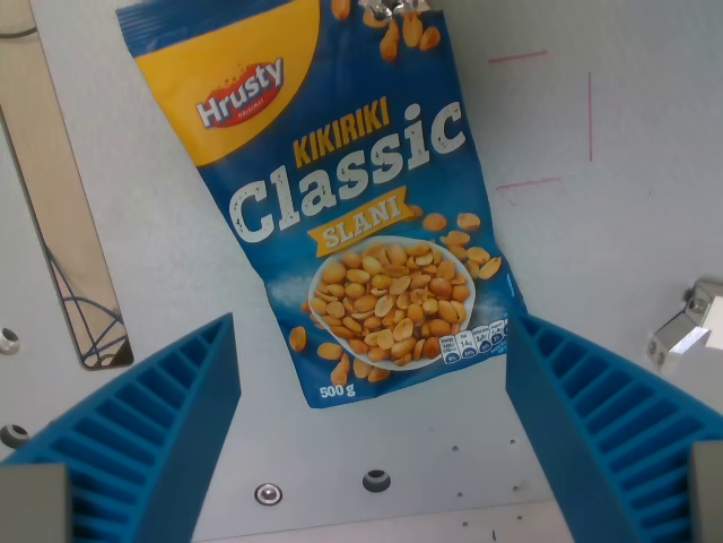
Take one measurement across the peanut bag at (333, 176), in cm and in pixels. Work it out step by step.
Actual size ≈ 13.1 cm
Edge pixels: (220, 211), (470, 134)
Size in the image = √((470 − 220)² + (211 − 134)²) = 262 px
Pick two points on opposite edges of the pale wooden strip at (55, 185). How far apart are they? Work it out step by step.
Actual size ≈ 3.1 cm
Edge pixels: (26, 194), (80, 178)
Size in the image = √((80 − 26)² + (194 − 178)²) = 56 px
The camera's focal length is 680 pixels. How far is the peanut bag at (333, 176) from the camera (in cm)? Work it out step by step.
Distance = focal length × actual size ÷ size in the image = 680 × 13.1 ÷ 262 = 34.0 cm
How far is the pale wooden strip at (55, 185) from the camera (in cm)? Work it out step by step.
Distance = focal length × actual size ÷ size in the image = 680 × 3.1 ÷ 56 = 37.6 cm
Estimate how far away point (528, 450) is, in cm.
45.0
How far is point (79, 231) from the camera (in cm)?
37.9
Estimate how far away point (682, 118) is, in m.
0.363
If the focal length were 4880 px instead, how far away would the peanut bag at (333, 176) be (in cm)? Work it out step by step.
Distance = focal length × actual size ÷ size in the image = 4880 × 13.1 ÷ 262 = 244.0 cm
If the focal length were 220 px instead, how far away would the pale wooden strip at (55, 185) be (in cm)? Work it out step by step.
Distance = focal length × actual size ÷ size in the image = 220 × 3.1 ÷ 56 = 12.2 cm
